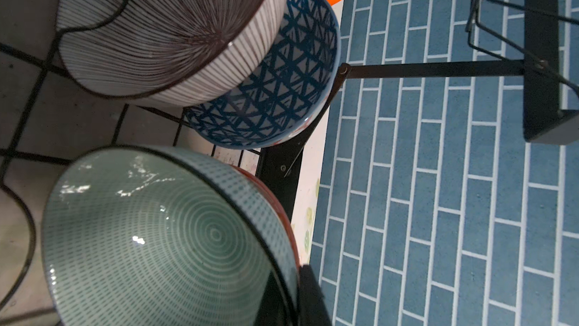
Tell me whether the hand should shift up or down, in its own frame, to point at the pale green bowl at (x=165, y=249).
down
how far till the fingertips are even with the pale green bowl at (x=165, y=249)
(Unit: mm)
31 mm
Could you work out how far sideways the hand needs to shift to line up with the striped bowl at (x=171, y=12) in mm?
67 mm left
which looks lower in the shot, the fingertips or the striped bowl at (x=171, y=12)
the fingertips
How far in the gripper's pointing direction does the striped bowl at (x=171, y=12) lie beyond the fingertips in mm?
96 mm
